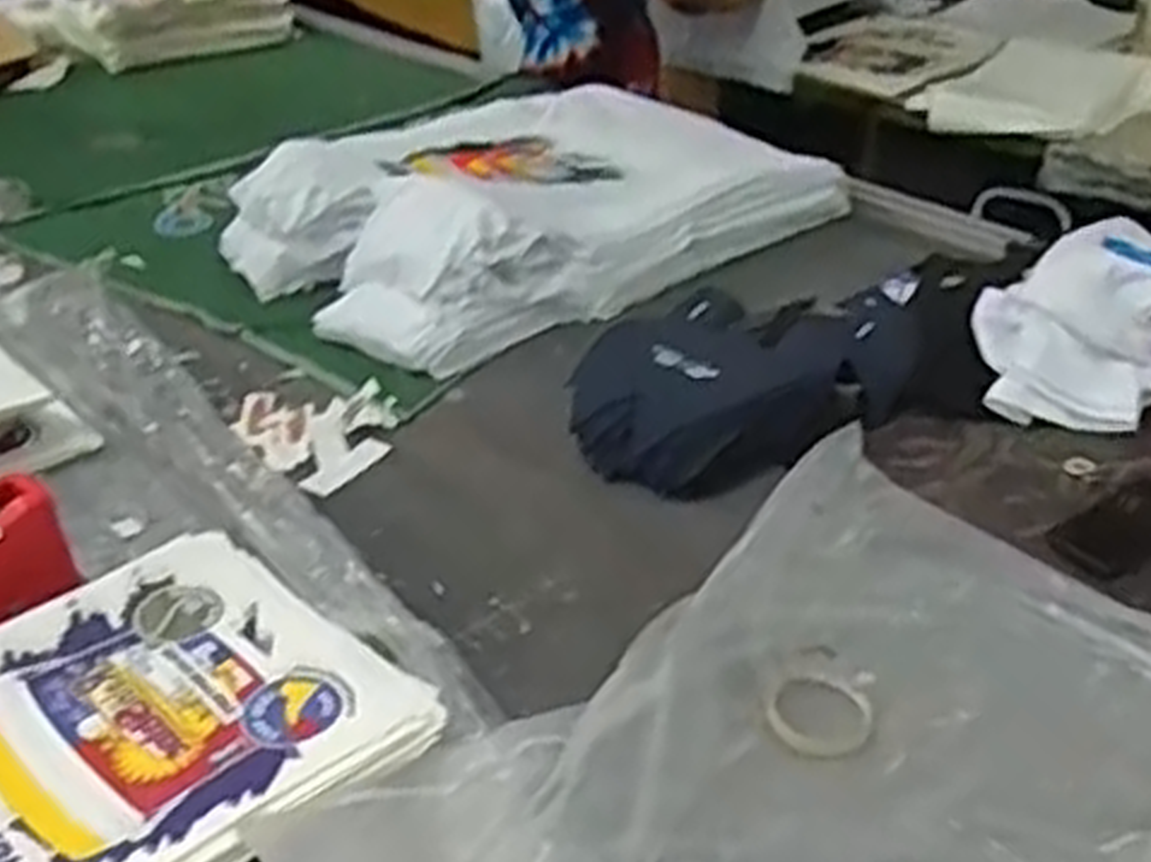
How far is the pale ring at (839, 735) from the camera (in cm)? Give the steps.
Endpoints: (764, 716), (875, 716)
True size ≈ 8.7 cm
Size in pixels = 875 - 764 = 111 px
Focal length ≈ 1350 px
Depth = focal length · true size / size in pixels = 1350 · 8.7 / 111 = 105.8 cm
